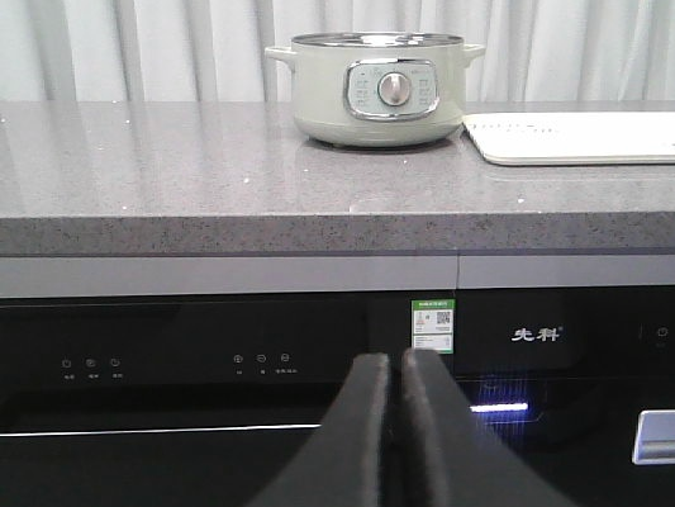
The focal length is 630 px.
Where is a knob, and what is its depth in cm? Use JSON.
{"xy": [395, 85], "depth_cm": 75.9}
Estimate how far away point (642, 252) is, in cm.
63.3
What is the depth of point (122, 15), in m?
1.150
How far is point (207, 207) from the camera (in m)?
0.620
